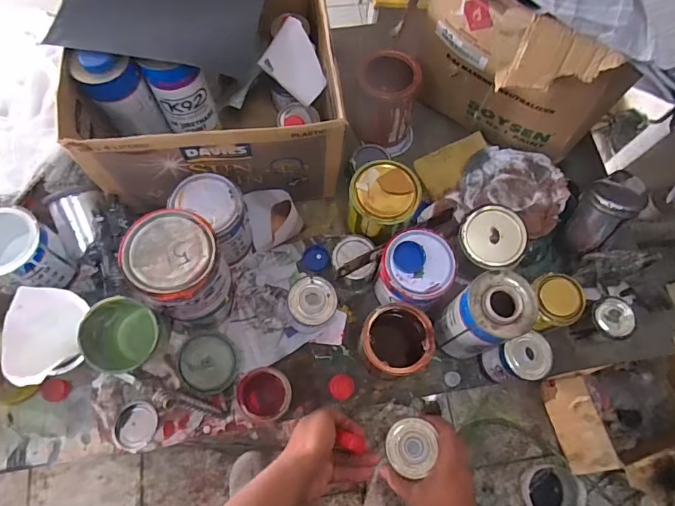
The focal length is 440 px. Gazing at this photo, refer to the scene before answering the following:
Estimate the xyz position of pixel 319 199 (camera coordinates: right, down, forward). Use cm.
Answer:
(-3.2, -9.7, 80.1)

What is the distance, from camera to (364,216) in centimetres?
65.2

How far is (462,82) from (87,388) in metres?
0.766

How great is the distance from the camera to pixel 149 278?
470mm

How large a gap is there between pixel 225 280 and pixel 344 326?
227mm

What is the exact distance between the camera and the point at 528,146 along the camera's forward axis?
78.0 centimetres

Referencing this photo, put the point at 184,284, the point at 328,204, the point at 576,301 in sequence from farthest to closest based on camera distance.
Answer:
the point at 328,204 > the point at 576,301 > the point at 184,284

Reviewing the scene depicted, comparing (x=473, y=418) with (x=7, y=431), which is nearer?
(x=7, y=431)

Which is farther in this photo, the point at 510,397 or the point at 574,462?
the point at 510,397

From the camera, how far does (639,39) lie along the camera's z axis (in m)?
0.529

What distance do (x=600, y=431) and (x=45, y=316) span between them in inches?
46.56

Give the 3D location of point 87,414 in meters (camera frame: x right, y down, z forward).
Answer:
(-0.360, 0.232, 0.634)

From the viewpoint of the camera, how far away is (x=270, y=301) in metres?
0.700

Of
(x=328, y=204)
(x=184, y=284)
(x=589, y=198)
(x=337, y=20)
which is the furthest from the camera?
(x=337, y=20)

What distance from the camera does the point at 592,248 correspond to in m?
0.692

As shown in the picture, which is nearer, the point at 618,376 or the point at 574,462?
the point at 574,462

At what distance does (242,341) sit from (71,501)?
939mm

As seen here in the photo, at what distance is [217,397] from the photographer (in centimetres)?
65.2

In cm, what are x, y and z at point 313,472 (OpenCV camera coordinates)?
(-2.6, 23.5, 47.2)

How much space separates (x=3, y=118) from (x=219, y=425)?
0.624 meters

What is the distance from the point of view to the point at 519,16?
1.928ft

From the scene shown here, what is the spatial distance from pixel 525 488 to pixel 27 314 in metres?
1.251

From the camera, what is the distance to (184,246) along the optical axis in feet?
1.622
